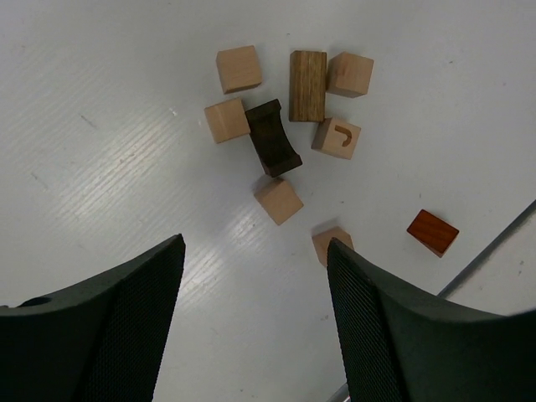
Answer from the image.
[request] Drawing a vertical line through the plain tan cube at [350, 70], how many of the light brown block at [239, 67] and the plain tan cube at [350, 70] lie strictly to its right in the picture: one or none?
[reply] None
[request] If I flick the plain tan cube at [350, 70] sideways toward whichever left-or-right border of the image is farthest, does it go left or right?
[reply] Left
